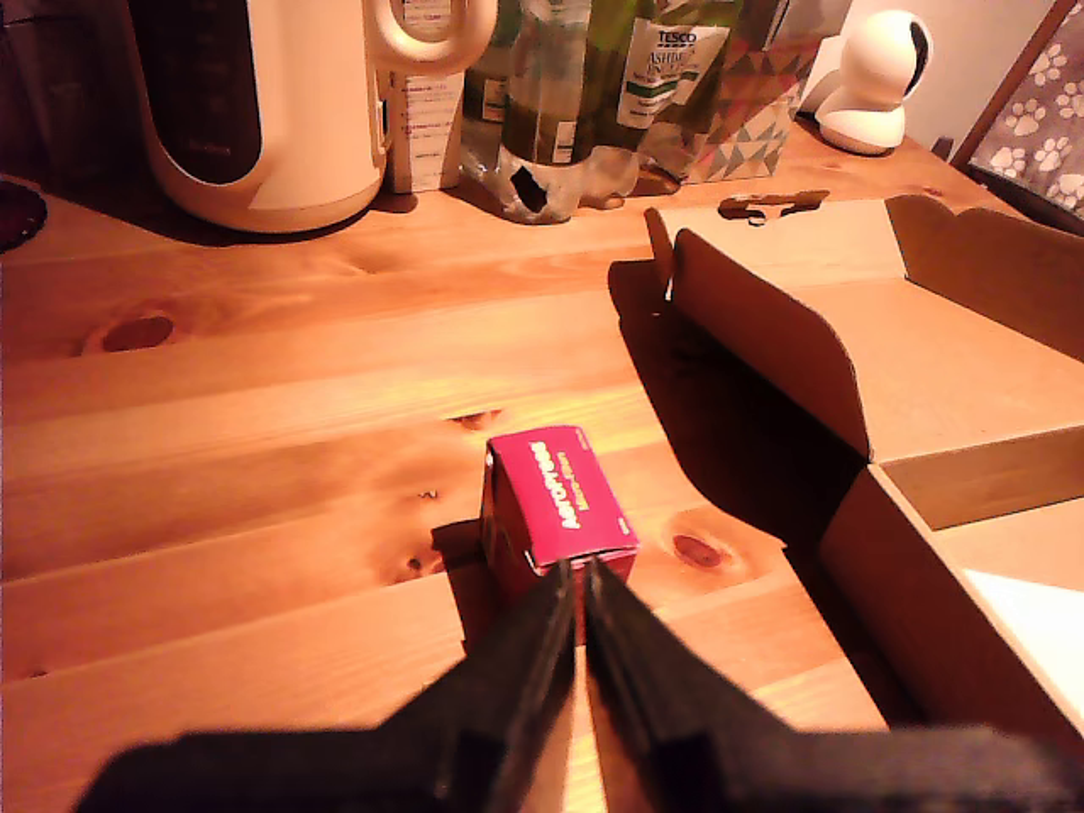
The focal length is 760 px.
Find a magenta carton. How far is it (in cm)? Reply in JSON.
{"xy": [551, 508], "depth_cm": 27.3}
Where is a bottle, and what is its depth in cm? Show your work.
Position in the image: (539, 176)
Endpoints: (505, 108), (578, 112)
Size in the image = √((578 - 505)² + (112 - 108)²) = 73 px
Actual size ≈ 4.9 cm
Distance from the camera = focal length × actual size / size in the image = 760 × 4.9 / 73 = 51.0 cm
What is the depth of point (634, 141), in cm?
55.2
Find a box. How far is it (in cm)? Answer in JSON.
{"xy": [920, 326], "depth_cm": 48.6}
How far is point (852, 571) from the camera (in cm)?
34.4
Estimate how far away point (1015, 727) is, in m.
0.261
